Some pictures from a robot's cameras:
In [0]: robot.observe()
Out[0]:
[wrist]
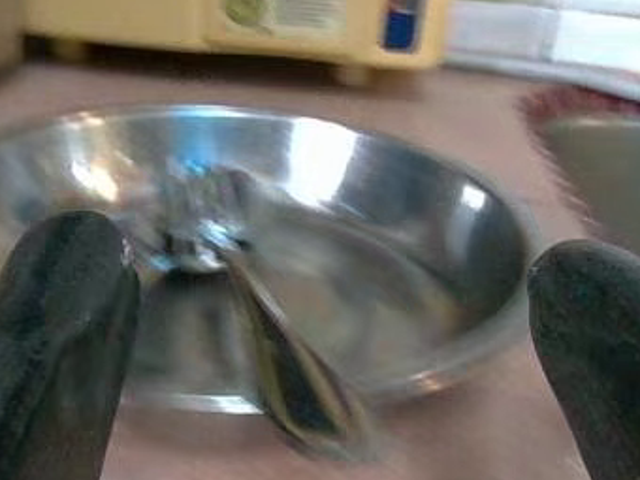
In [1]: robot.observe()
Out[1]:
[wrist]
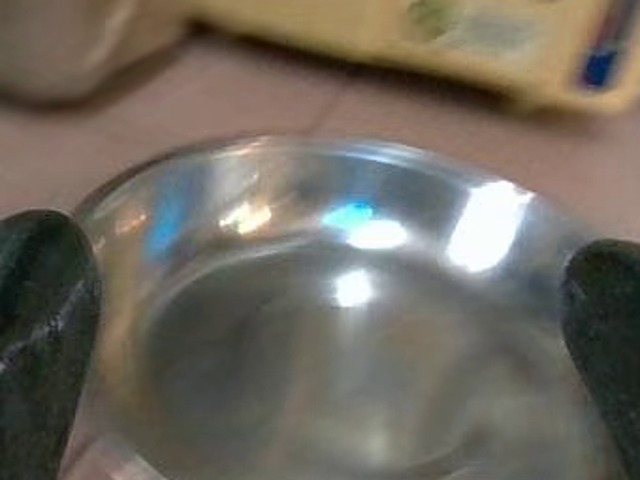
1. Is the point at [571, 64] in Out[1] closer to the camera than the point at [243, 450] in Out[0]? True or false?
false
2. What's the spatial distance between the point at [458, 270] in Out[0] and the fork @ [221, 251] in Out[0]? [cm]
6.9 cm
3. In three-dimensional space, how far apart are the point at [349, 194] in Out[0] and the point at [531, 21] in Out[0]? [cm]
32.4 cm
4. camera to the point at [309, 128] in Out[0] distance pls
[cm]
26.4 cm
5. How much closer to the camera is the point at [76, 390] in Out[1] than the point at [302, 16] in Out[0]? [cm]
27.8 cm
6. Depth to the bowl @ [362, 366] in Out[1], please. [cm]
21.5 cm
